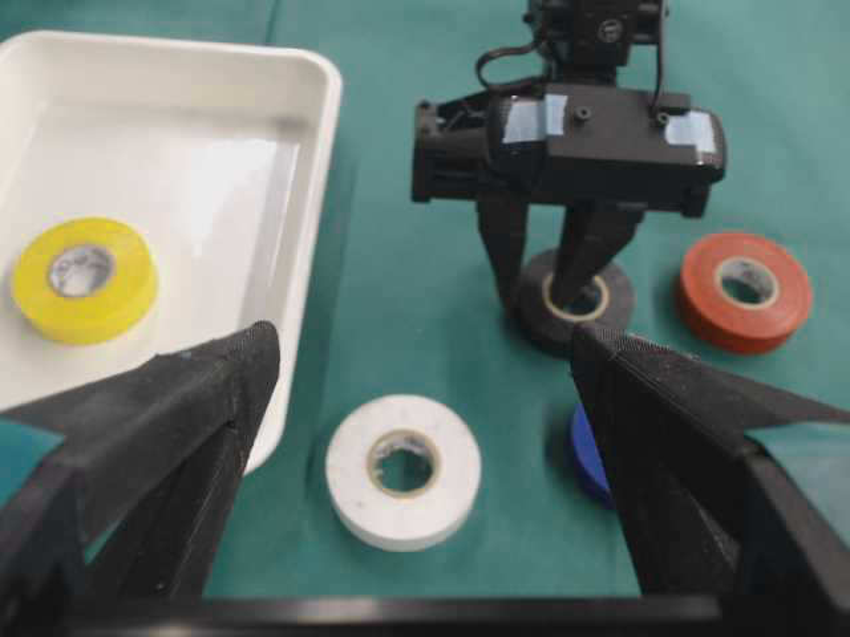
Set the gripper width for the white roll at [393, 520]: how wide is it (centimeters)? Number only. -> 7.5
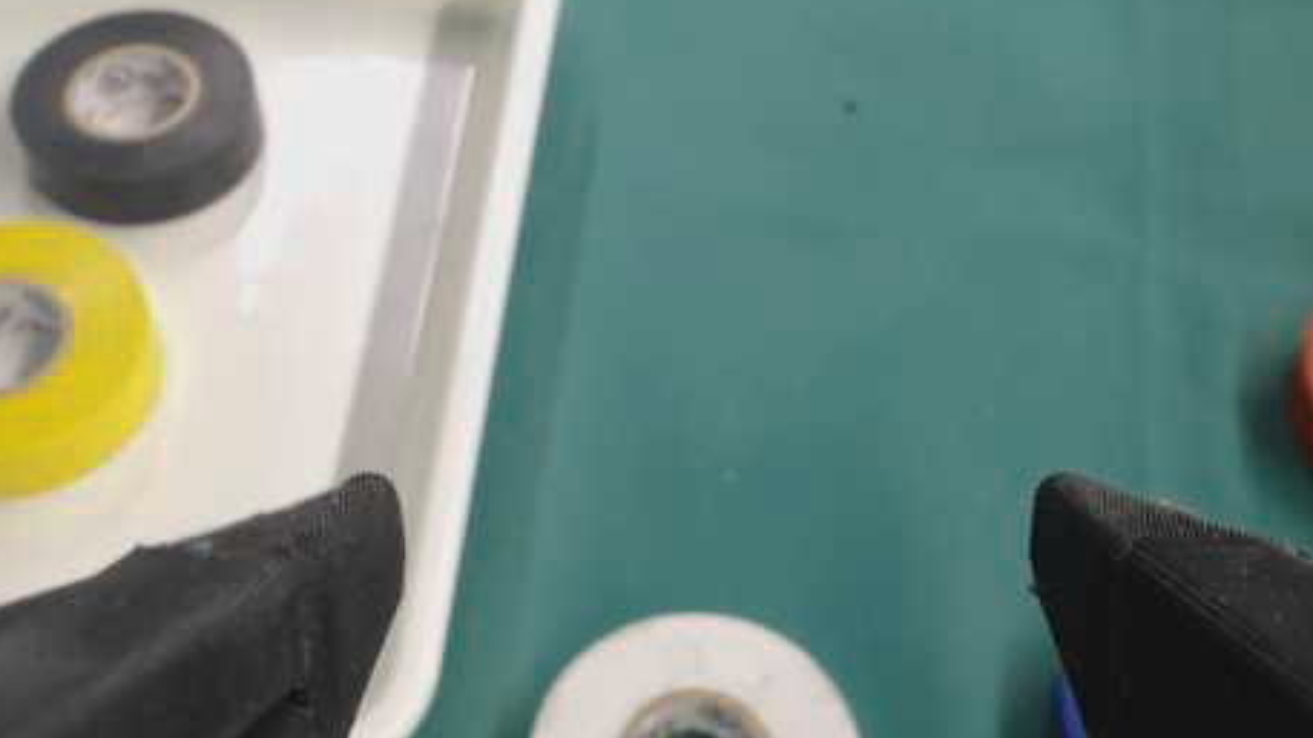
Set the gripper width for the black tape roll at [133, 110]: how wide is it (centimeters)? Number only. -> 6.3
